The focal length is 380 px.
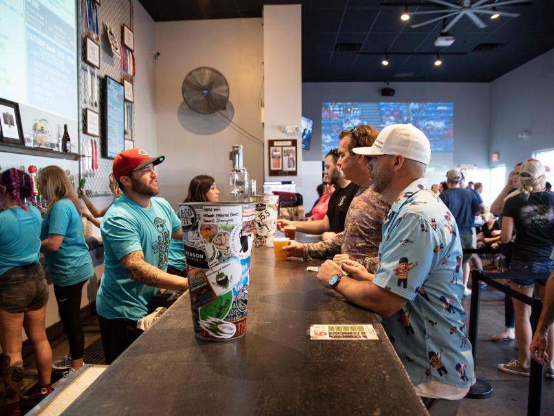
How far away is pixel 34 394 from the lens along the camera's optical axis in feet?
8.95

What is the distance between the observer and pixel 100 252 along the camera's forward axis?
14.9 feet

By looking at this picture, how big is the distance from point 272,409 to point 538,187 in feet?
11.6

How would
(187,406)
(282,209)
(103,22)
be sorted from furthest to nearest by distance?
1. (103,22)
2. (282,209)
3. (187,406)

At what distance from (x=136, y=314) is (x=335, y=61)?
8.41 m

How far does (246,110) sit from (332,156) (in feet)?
10.5

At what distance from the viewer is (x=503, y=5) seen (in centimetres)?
566

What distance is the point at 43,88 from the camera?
11.4ft

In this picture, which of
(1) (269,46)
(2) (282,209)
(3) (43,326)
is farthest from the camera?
(1) (269,46)

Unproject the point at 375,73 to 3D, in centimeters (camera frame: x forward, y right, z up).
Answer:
(992, 258, 353)

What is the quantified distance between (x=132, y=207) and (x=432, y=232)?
4.72ft

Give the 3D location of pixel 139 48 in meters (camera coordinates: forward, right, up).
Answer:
(5.80, -2.12, 2.45)

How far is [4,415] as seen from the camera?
2.40m

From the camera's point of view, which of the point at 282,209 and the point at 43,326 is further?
the point at 282,209

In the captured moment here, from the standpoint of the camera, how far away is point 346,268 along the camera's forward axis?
1.27 meters

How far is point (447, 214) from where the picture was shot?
48.0 inches

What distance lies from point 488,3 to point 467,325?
5133 millimetres

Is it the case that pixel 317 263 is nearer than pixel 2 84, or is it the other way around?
pixel 317 263

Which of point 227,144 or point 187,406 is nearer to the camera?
point 187,406

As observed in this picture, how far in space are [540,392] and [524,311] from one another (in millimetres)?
1400

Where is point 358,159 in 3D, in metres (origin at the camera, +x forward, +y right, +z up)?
(2.05, 0.44, 0.26)

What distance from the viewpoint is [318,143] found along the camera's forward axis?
35.9 feet

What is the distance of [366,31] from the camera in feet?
23.7
